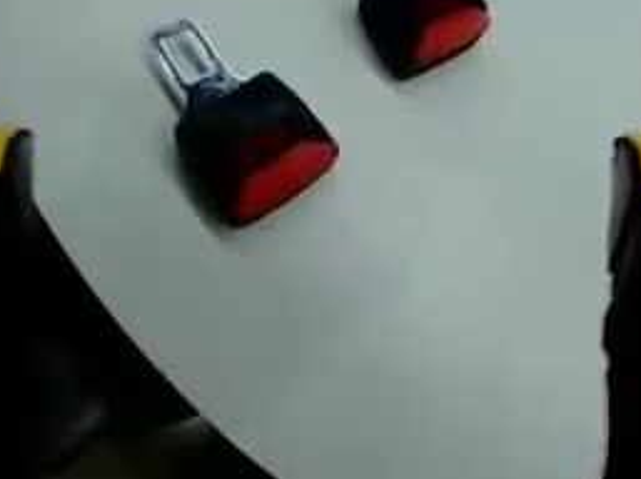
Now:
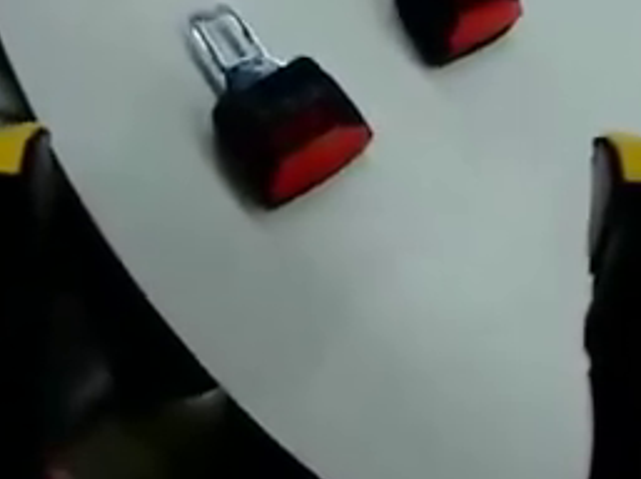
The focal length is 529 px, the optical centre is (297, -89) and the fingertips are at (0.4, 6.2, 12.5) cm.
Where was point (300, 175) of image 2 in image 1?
[265, 193]
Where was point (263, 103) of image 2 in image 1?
[225, 120]
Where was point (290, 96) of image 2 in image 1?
[253, 112]
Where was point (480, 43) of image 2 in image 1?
[447, 55]
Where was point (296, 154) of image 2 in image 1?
[261, 171]
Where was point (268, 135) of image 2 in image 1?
[231, 152]
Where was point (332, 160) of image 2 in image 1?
[298, 178]
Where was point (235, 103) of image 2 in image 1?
[197, 120]
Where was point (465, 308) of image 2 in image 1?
[444, 322]
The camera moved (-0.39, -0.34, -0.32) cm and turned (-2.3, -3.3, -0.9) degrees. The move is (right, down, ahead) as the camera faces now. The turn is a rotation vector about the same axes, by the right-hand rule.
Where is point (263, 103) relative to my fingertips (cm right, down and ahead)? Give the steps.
Match in image 1: (225, 120)
Lens distortion: too large to triangulate
Depth ≈ 18.8 cm
Right of the camera ≈ -1.3 cm
Down from the camera ≈ 7.2 cm
From the fingertips = (right, down, depth) - fingertips = (-1.3, 7.2, 18.8) - (0.4, 6.2, 12.5) = (-1.7, 1.0, 6.3) cm
Is that point where the fingertips would close? no
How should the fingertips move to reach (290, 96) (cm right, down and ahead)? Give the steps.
Match in image 1: (253, 112)
Lens distortion: too large to triangulate
Depth ≈ 19.1 cm
Right of the camera ≈ -0.3 cm
Down from the camera ≈ 7.0 cm
From the fingertips = (right, down, depth) - fingertips = (-0.3, 7.0, 19.1) - (0.4, 6.2, 12.5) = (-0.7, 0.8, 6.6) cm
Is that point where the fingertips would close? no
